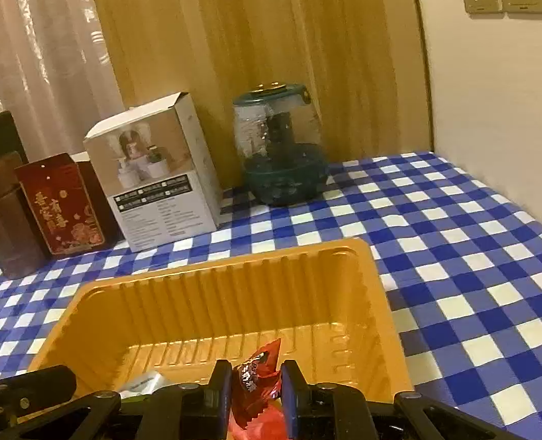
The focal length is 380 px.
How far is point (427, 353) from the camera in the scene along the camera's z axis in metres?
0.27

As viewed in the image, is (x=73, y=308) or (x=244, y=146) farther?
(x=244, y=146)

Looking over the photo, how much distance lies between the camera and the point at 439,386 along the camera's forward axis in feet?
0.77

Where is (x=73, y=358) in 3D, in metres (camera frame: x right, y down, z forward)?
(-0.170, 0.114, 0.280)

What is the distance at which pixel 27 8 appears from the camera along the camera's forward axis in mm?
1099

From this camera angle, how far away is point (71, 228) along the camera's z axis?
53.5 cm

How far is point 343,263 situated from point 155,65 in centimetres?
44.3

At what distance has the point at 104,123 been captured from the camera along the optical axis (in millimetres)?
493

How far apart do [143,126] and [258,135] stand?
14.8cm

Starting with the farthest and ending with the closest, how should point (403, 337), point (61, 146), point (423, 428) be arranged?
point (61, 146) > point (403, 337) > point (423, 428)

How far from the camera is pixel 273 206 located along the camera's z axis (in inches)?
21.85

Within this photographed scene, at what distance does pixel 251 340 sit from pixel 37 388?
203 mm

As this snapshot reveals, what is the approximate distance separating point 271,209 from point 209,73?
0.24m

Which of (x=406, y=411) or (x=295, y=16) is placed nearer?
(x=406, y=411)

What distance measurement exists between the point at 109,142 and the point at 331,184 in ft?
1.08

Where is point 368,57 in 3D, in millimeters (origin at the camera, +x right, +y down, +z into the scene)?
(159, -272, 581)

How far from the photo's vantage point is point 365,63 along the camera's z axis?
58.4cm

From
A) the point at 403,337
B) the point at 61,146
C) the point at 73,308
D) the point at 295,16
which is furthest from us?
the point at 61,146

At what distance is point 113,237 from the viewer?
580mm

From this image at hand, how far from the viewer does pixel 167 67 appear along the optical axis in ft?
1.81

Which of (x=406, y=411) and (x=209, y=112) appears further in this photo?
(x=209, y=112)

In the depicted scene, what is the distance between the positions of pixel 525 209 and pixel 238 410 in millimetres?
459

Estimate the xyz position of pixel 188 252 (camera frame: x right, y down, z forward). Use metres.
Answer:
(-0.107, 0.042, 0.487)
